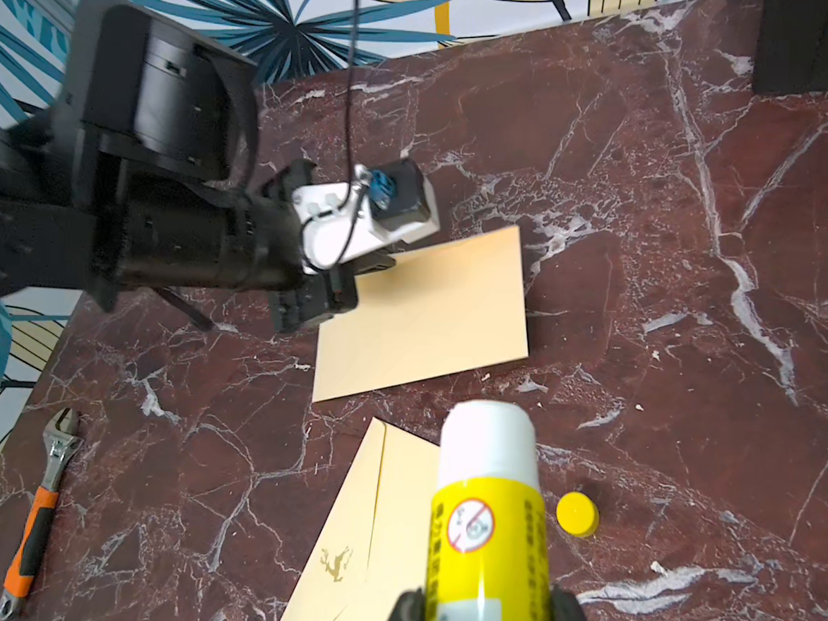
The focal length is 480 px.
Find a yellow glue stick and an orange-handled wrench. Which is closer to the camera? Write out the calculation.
Yellow glue stick: pixel (487, 506), depth ≈ 9.4 cm
Orange-handled wrench: pixel (37, 520), depth ≈ 49.8 cm
Compare the depths: 9.4 < 49.8
Answer: yellow glue stick
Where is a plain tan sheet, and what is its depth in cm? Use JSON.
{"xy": [432, 314], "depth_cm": 43.1}
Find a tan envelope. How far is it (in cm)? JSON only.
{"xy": [345, 586], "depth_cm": 37.4}
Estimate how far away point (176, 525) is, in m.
0.45
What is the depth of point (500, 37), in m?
0.56
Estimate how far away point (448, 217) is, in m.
0.48
